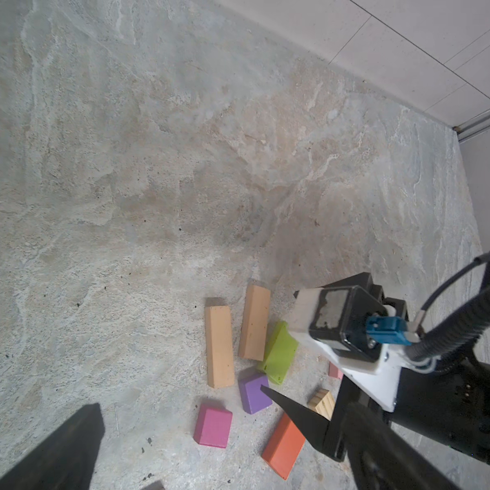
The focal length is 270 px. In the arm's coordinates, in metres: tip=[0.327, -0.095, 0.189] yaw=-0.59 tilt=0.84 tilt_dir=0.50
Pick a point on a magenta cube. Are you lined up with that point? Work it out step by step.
Magenta cube: at (213, 424)
Going straight down, the gripper lands at: (129, 370)
Error right in the image ≈ 0.079 m
Error up in the image ≈ -0.048 m
Image right, in the arm's axes = (cos(yaw), sin(yaw)) = (cos(-0.59), sin(-0.59)) = (0.831, -0.556)
Image up, in the arm's axes = (-sin(yaw), cos(yaw)) = (0.556, 0.831)
Move = error right · image right + error up · image up = 0.079 · (0.831, -0.556) + (-0.048) · (0.556, 0.831) = (0.039, -0.084) m
Target = tip + move = (0.327, -0.095) + (0.039, -0.084) = (0.366, -0.179) m
Distance to move = √(0.039² + (-0.084)²) = 0.093 m
Lined up (within 0.02 m)? 0.093 ≥ 0.02, so no
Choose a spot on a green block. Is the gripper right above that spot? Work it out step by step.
Green block: at (281, 346)
Going straight down, the gripper lands at: (129, 370)
Error right in the image ≈ 0.166 m
Error up in the image ≈ 0.017 m
Image right, in the arm's axes = (cos(yaw), sin(yaw)) = (cos(-0.59), sin(-0.59)) = (0.831, -0.556)
Image up, in the arm's axes = (-sin(yaw), cos(yaw)) = (0.556, 0.831)
Move = error right · image right + error up · image up = 0.166 · (0.831, -0.556) + 0.017 · (0.556, 0.831) = (0.147, -0.078) m
Target = tip + move = (0.327, -0.095) + (0.147, -0.078) = (0.474, -0.173) m
Distance to move = √(0.147² + (-0.078)²) = 0.166 m
Lined up (within 0.02 m)? 0.166 ≥ 0.02, so no
